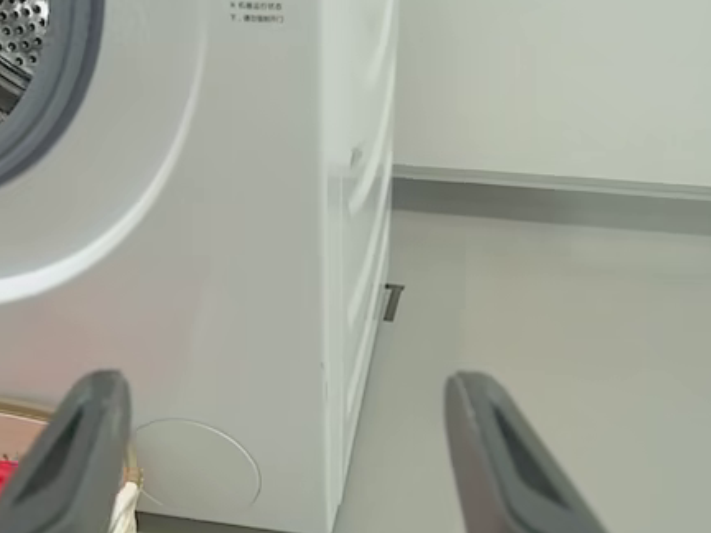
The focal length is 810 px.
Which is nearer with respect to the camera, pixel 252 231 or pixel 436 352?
pixel 252 231

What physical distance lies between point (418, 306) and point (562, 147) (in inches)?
11.95

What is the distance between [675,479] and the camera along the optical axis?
75.1 cm

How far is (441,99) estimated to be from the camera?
3.672ft

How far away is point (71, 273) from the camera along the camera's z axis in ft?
1.731

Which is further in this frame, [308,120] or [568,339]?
[568,339]

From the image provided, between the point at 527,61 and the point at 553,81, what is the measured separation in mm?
42

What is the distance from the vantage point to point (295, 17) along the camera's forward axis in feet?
1.442

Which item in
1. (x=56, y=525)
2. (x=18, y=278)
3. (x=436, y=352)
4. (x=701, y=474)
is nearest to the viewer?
(x=56, y=525)

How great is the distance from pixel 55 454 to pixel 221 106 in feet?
1.293

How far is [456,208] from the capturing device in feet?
4.096

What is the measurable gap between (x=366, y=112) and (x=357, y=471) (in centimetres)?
32.1

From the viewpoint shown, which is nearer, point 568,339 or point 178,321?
point 178,321

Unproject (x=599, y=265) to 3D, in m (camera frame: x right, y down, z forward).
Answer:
(0.317, 0.002, 1.106)

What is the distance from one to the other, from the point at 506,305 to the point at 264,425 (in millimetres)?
506

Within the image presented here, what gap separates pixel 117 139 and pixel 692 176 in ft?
2.765

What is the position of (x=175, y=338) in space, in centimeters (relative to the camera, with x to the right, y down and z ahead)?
(-12.4, 4.8, 54.5)

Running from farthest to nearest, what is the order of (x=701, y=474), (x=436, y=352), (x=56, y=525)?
(x=436, y=352), (x=701, y=474), (x=56, y=525)

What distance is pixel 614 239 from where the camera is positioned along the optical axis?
1.168m

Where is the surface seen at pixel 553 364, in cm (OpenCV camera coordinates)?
(21.6, 10.8, 90.7)

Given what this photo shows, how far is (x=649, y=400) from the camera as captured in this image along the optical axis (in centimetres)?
85.2

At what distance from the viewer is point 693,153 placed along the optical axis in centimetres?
110.0

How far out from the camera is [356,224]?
0.652 metres
